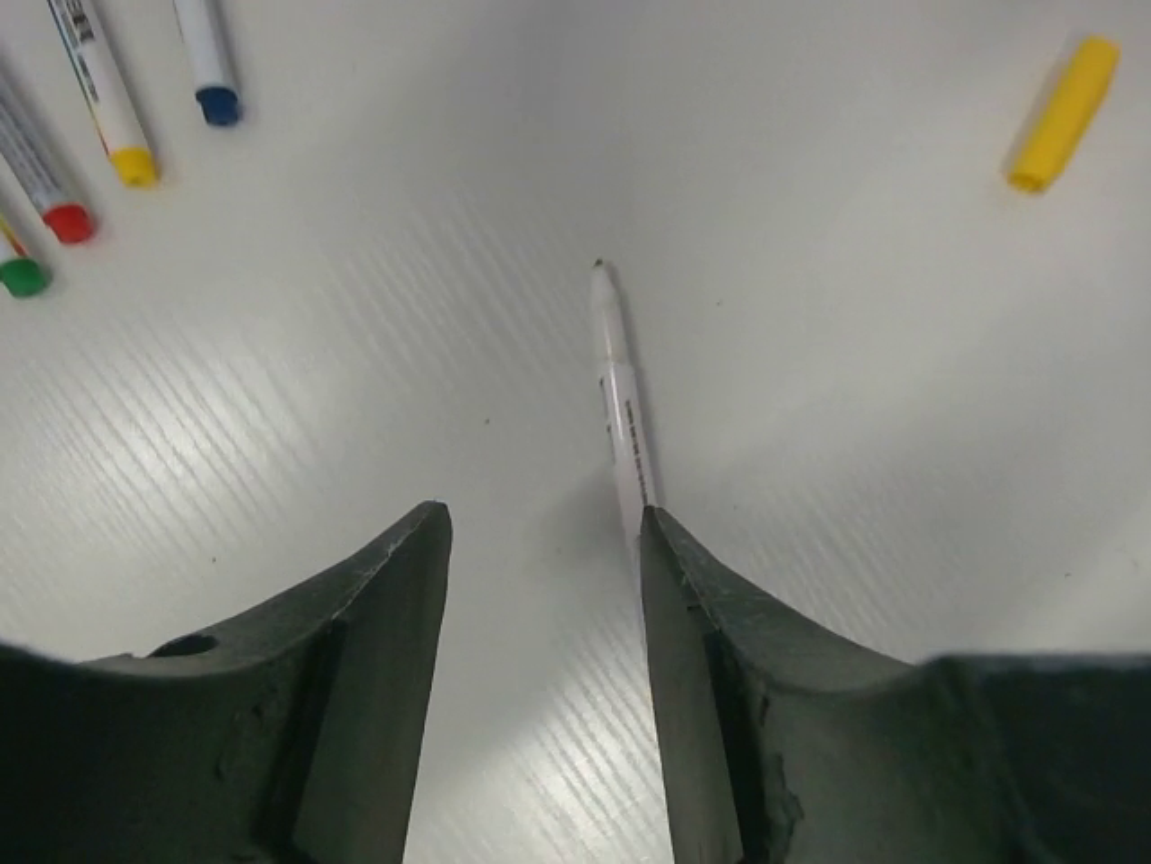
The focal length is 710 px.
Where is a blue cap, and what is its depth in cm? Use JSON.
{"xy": [218, 99], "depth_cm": 19.2}
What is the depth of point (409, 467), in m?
0.20
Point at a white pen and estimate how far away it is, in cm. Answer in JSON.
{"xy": [617, 377], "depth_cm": 19.7}
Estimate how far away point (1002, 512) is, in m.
0.20
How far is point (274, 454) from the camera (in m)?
0.20
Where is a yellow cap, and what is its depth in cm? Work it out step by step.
Pixel: (1076, 98)
Edges: (1047, 105), (1087, 127)
Span in pixels = sqrt((1087 - 1047)^2 + (127 - 105)^2) = 46 px
Actual span: about 1.3 cm
Distance = focal length * actual span / span in pixels = 710 * 1.3 / 46 = 20.1 cm
